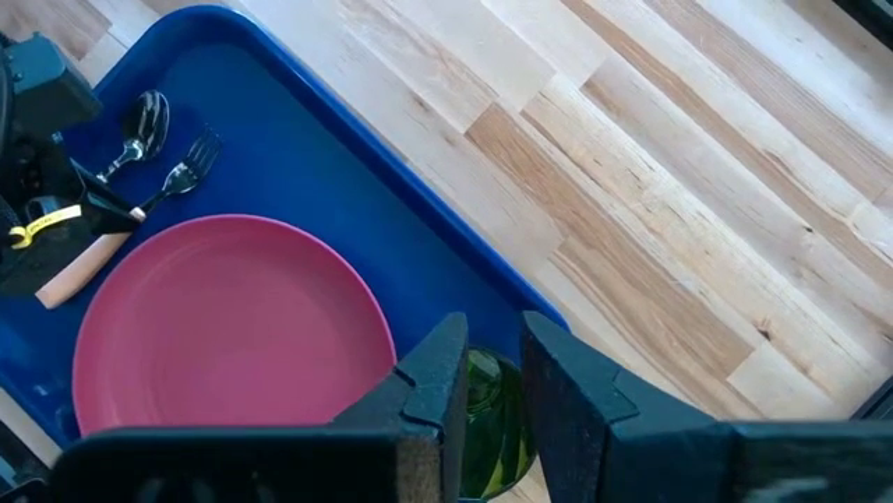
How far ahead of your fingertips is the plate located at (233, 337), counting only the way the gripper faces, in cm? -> 22.6 cm
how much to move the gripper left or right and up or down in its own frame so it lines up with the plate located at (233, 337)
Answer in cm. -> 19.3 cm left, 13.9 cm down
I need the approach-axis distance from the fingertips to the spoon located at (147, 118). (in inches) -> 11.4 in
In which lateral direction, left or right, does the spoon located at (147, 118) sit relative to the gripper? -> left
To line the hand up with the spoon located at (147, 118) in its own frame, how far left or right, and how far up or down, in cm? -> 26.6 cm left, 3.0 cm up
